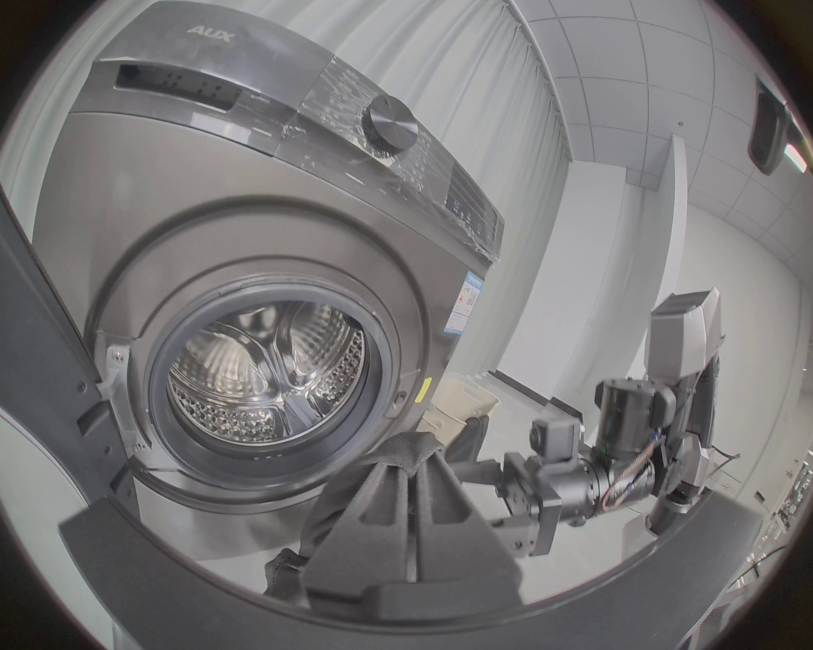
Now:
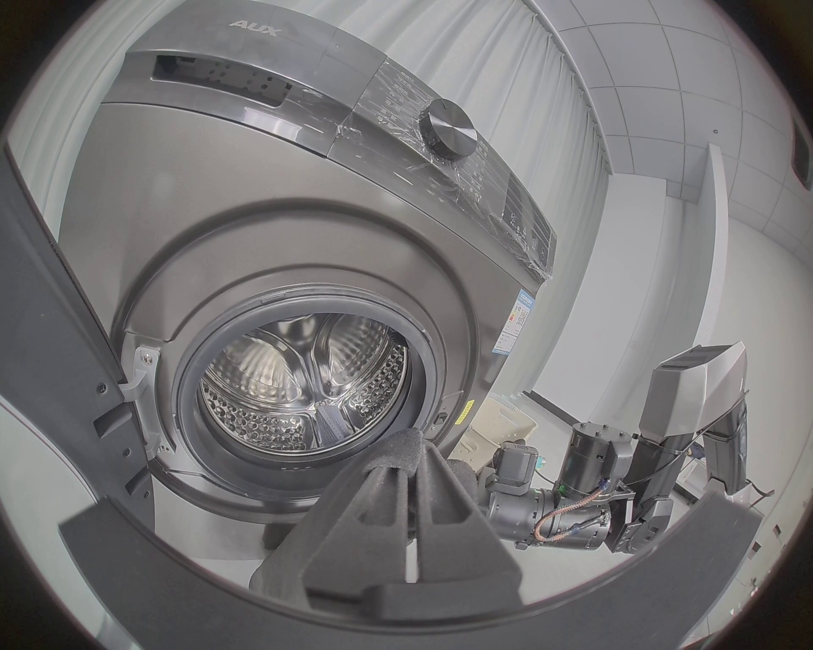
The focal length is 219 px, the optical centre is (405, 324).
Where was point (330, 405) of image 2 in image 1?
[297, 395]
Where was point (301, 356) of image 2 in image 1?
[264, 348]
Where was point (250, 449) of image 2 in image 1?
[222, 442]
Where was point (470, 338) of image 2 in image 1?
[422, 318]
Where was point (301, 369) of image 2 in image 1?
[265, 361]
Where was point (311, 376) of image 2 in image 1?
[276, 367]
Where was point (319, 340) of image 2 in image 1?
[280, 330]
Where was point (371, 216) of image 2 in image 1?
[318, 208]
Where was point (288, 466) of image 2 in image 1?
[260, 455]
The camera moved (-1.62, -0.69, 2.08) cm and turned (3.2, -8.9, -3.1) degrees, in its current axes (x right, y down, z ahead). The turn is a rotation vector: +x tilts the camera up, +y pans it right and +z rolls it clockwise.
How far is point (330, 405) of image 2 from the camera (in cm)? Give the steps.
In image 1: (297, 395)
Lens distortion: too large to triangulate
Depth by eye ≈ 56.5 cm
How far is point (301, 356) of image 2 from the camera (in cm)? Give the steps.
In image 1: (264, 348)
Lens distortion: too large to triangulate
Depth by eye ≈ 49.3 cm
